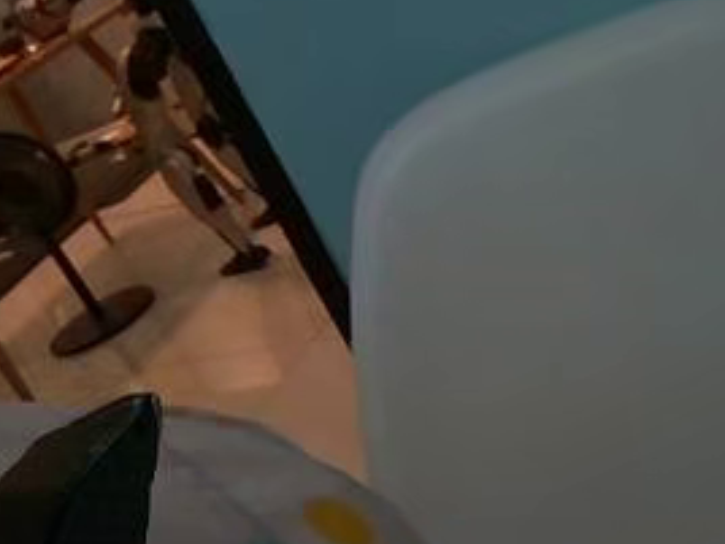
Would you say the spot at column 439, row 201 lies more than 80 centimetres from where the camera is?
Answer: no
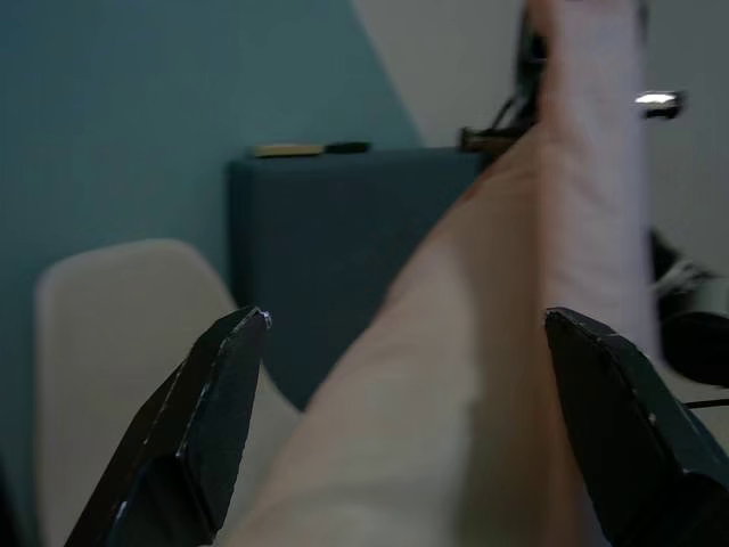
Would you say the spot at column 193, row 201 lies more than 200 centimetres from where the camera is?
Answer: no
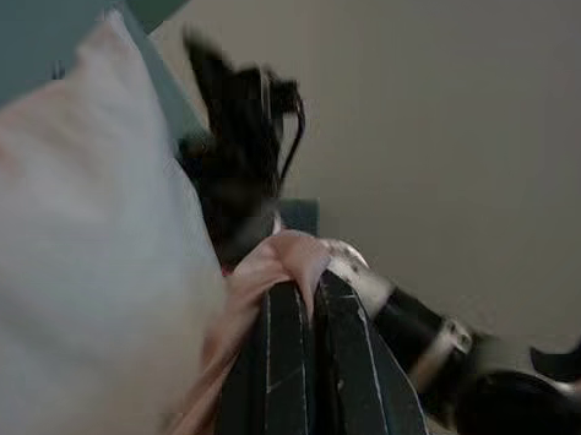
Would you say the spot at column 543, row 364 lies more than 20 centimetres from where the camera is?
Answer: yes
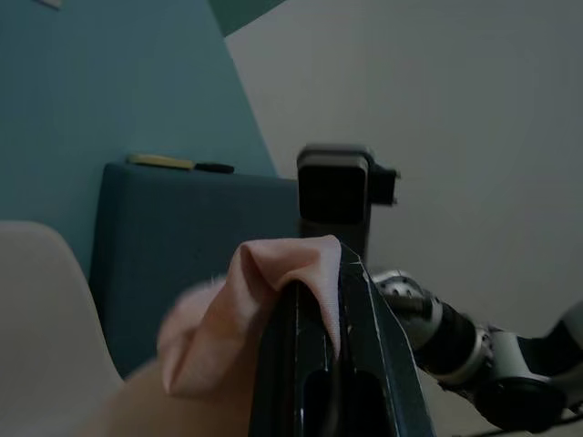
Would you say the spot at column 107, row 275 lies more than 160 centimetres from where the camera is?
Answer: no
